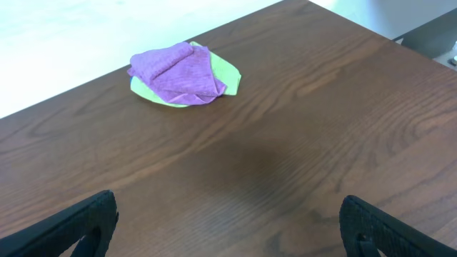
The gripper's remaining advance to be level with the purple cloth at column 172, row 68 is 38.6 centimeters.
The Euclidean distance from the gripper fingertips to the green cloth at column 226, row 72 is 41.8 centimeters.
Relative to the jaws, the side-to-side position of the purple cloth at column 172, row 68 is 10.8 centimeters left.
